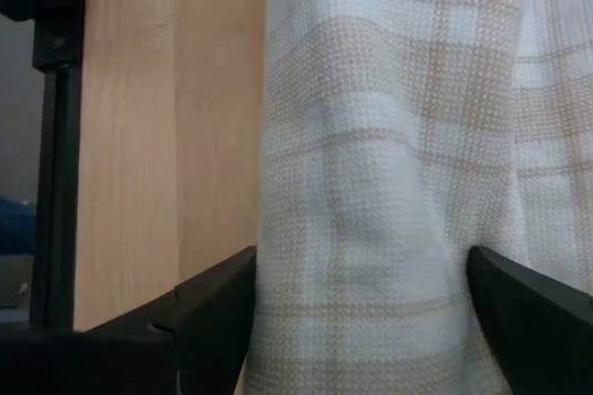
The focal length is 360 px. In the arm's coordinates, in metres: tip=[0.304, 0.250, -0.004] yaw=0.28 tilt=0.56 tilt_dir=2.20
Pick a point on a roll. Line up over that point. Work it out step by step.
Roll: pixel (362, 219)
Going straight down, the gripper lands at: (370, 260)
Offset right in the image: about 0.002 m
Offset up in the image: about 0.009 m
Image right, in the arm's axes = (cos(yaw), sin(yaw)) = (cos(0.28), sin(0.28)) = (0.961, 0.276)
Image up, in the arm's axes = (-sin(yaw), cos(yaw)) = (-0.276, 0.961)
Move = offset right * image right + offset up * image up = 0.002 * (0.961, 0.276) + 0.009 * (-0.276, 0.961) = (-0.001, 0.009) m
Goal = tip + move = (0.304, 0.250) + (-0.001, 0.009) = (0.303, 0.259) m
Distance to move = sqrt((-0.001)^2 + 0.009^2) = 0.009 m
Lined up before the move (within 0.02 m)? 0.009 < 0.02, so yes
